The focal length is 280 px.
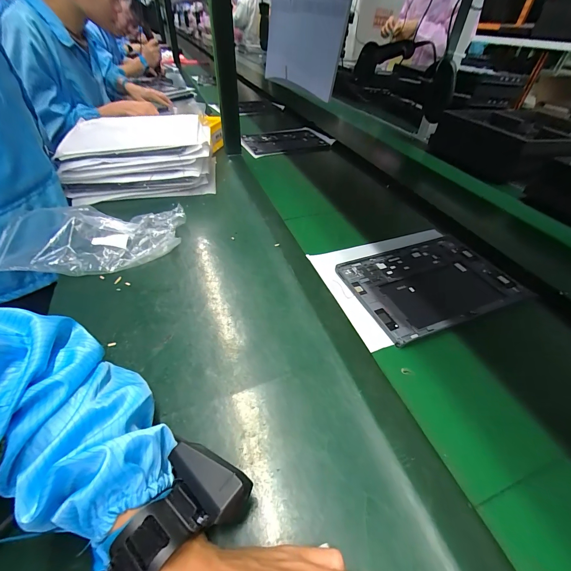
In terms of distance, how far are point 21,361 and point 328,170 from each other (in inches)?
31.54

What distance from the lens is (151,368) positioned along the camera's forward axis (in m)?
0.337

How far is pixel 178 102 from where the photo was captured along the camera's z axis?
1.273m

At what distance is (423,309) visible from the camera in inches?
16.02

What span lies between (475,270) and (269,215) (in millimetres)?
386

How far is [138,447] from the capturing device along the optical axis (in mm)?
212

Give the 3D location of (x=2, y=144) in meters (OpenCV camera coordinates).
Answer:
(-0.449, -0.223, 0.452)

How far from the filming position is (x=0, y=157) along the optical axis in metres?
0.453

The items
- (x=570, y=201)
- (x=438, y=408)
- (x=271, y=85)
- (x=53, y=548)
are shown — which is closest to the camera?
(x=53, y=548)

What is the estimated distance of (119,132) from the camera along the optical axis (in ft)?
2.280

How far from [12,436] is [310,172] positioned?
827mm

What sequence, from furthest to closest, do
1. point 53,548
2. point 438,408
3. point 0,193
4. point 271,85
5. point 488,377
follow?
point 271,85
point 0,193
point 488,377
point 438,408
point 53,548

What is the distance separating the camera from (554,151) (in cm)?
66.4

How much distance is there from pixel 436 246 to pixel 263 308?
1.149 feet

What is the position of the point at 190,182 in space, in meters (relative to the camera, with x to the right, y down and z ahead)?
(-0.207, -0.224, 0.618)

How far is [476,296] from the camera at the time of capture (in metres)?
0.436

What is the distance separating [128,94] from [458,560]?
5.278 feet

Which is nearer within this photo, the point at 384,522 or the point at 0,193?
the point at 384,522

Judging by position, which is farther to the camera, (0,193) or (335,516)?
(0,193)

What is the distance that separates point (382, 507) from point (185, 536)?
157 mm

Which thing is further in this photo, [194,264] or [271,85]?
[271,85]

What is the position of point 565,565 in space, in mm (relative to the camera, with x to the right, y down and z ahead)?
(221, 221, 224)

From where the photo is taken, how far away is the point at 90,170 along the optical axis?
0.588m
